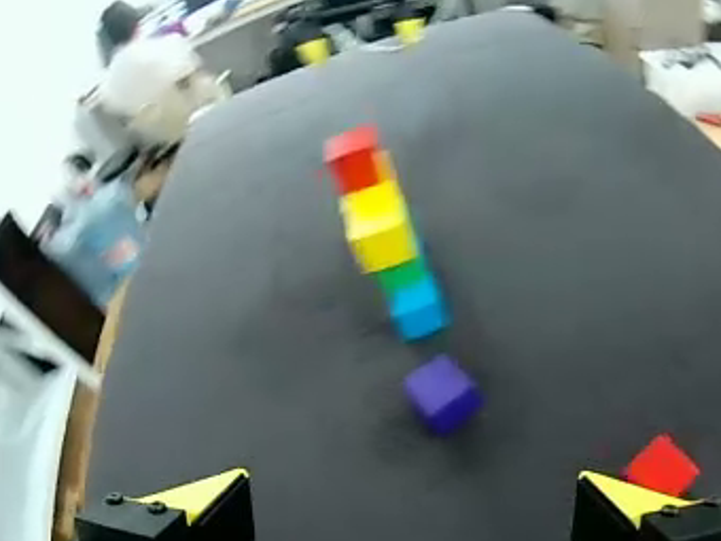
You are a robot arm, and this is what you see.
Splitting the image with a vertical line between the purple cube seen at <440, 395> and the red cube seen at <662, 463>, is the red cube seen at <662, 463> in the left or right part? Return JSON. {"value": "right"}
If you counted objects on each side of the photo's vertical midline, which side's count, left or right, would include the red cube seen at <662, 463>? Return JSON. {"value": "right"}
